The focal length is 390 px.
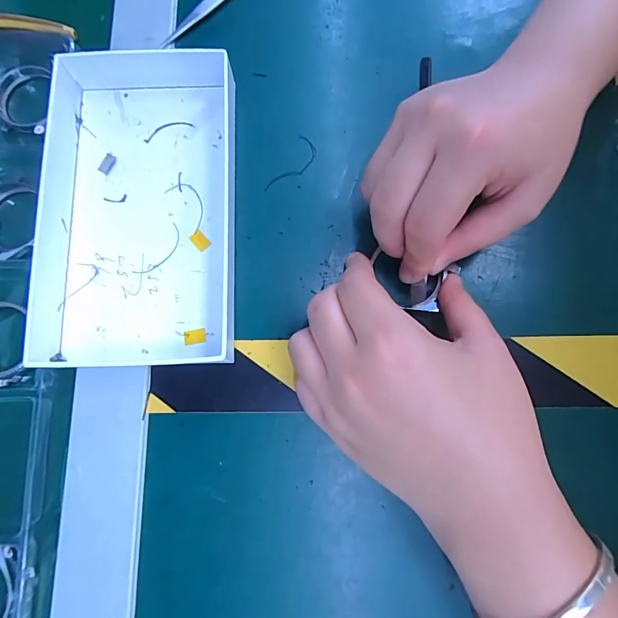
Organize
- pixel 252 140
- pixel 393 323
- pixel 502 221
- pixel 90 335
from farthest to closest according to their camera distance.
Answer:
1. pixel 252 140
2. pixel 90 335
3. pixel 502 221
4. pixel 393 323

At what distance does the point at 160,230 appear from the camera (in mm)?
228

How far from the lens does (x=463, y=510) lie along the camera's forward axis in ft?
0.499

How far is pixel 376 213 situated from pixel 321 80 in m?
0.122

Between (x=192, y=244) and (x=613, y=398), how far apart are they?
0.814ft

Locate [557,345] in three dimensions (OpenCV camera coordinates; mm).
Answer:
(138, 21, 219)

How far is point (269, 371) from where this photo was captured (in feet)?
0.711

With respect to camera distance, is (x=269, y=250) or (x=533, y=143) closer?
(x=533, y=143)

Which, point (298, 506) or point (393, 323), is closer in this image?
point (393, 323)

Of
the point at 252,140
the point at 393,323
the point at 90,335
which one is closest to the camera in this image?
the point at 393,323

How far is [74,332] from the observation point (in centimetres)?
21.5

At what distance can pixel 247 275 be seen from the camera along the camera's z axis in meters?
0.227

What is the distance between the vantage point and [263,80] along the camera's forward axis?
249 millimetres

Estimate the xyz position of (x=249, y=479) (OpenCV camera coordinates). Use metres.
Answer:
(-0.031, 0.090, 0.207)

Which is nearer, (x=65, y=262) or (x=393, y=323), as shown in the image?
(x=393, y=323)

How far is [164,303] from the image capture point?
22.0cm

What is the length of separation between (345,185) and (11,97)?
0.727ft

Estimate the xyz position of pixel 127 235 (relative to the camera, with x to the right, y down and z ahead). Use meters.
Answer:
(-0.105, -0.043, 0.227)

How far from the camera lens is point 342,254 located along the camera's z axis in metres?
0.228

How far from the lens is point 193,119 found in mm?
239

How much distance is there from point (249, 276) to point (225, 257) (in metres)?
0.017

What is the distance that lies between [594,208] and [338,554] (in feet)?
0.790

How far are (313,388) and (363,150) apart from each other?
148mm
